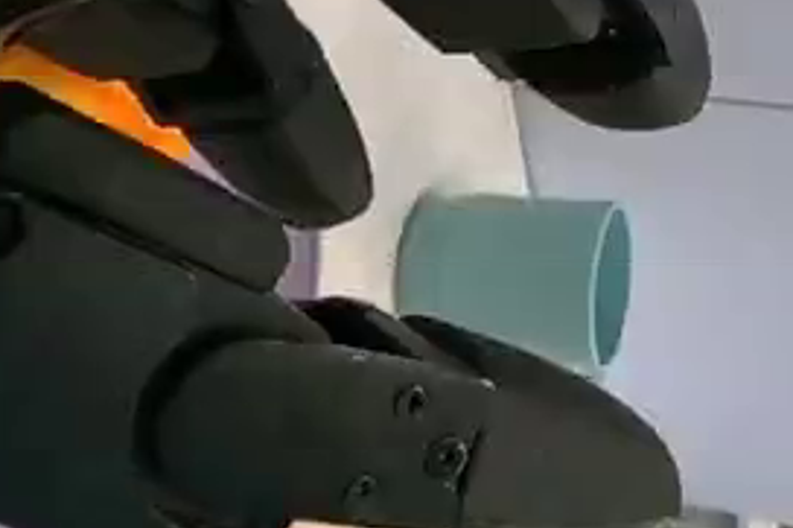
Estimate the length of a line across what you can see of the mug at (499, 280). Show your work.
Real span: about 11.2 cm
Opposite edges: (394, 271), (629, 292)
Span in the image = sqrt((629 - 394)^2 + (292 - 271)^2) = 236 px
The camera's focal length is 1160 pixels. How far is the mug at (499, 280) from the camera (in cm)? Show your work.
Distance from the camera = focal length * real span / span in the image = 1160 * 11.2 / 236 = 55.1 cm
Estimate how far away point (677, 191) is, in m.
0.65
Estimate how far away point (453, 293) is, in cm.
52.6
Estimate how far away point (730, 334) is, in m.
0.70
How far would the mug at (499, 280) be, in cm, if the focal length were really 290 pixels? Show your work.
Distance from the camera = focal length * real span / span in the image = 290 * 11.2 / 236 = 13.8 cm
